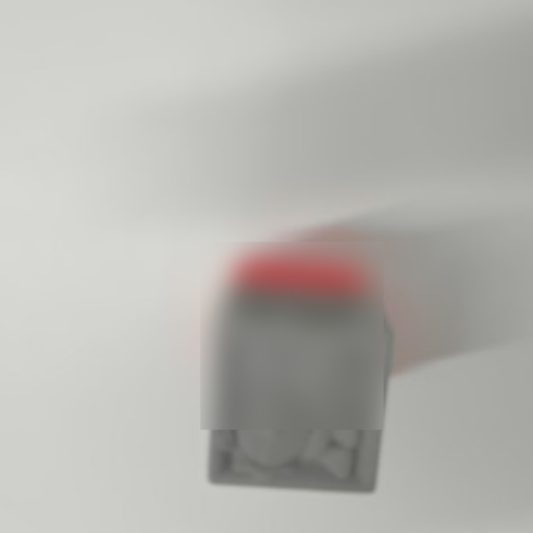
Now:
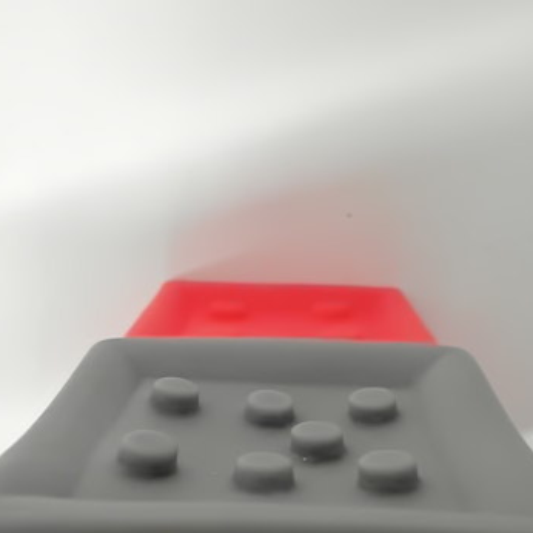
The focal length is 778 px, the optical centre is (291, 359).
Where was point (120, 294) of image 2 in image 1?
[211, 266]
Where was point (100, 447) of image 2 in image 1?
[238, 317]
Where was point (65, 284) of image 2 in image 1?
[182, 258]
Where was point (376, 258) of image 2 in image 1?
[348, 254]
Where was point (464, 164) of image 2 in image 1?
[396, 208]
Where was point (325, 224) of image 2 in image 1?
[322, 235]
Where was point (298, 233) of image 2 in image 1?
[307, 239]
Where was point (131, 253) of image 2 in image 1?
[219, 244]
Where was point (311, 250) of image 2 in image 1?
[314, 248]
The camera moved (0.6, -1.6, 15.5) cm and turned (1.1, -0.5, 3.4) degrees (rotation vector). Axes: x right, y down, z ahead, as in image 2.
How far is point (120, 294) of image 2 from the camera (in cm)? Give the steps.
In image 1: (211, 266)
Lens distortion: small
Without the rotation = (211, 266) rotated by (-1.1, 0.5, -3.4) degrees = (213, 286)
Parallax in x = 213 - 120 = 93 px
Pixels from centre = 213 - 291 = -78 px
Depth = (focal length * move right - pixels from centre * move ahead) / parallax = (778 * 0.6 - (-78) * 15.5) / 93 = (466.8 - (-1209)) / 93 = 1675.8 / 93 = 18.0 cm
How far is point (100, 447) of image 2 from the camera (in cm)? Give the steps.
In image 1: (238, 317)
Lens distortion: small
Without the rotation = (238, 317) rotated by (-1.1, 0.5, -3.4) degrees = (243, 335)
Parallax in x = 243 - 100 = 143 px
Pixels from centre = 243 - 291 = -48 px
Depth = (focal length * move right - pixels from centre * move ahead) / parallax = (778 * 0.6 - (-48) * 15.5) / 143 = (466.8 - (-744)) / 143 = 1210.8 / 143 = 8.5 cm
